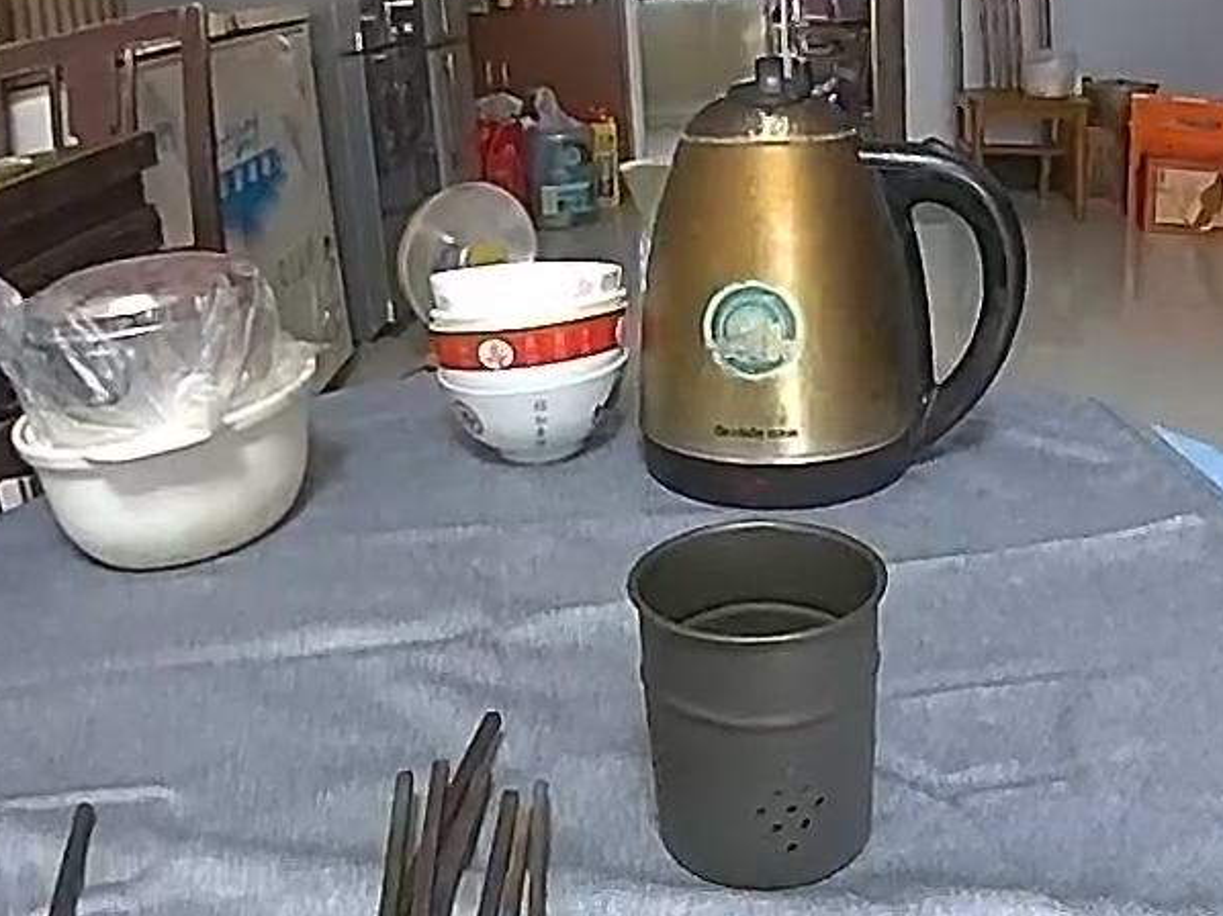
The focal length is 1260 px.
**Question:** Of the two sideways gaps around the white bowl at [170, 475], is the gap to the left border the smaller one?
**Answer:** yes

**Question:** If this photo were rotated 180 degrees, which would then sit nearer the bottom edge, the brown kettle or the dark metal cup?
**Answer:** the brown kettle

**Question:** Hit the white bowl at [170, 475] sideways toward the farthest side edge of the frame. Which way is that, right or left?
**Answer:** right

